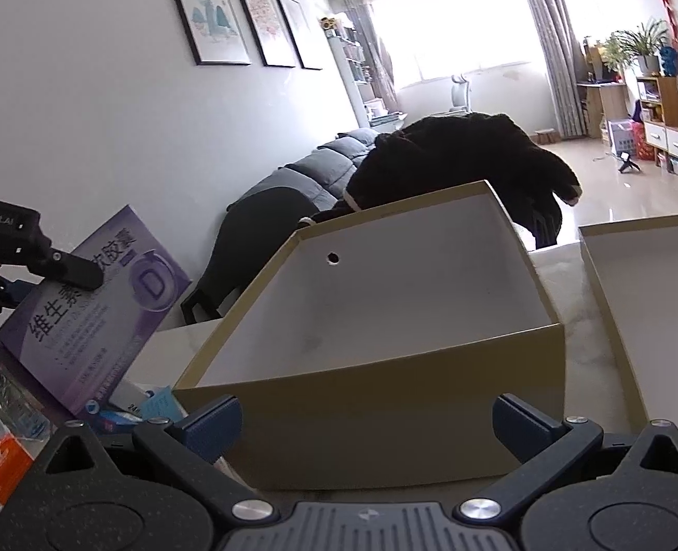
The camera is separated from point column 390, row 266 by 19 inches.
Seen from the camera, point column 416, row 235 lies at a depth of 18 inches.
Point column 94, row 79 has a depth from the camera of 36 inches.
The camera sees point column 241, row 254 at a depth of 51 inches.
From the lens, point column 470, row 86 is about 158 inches away.
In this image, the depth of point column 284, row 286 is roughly 17 inches.
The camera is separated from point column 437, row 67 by 159 inches.
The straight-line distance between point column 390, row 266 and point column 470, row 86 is 175 inches.
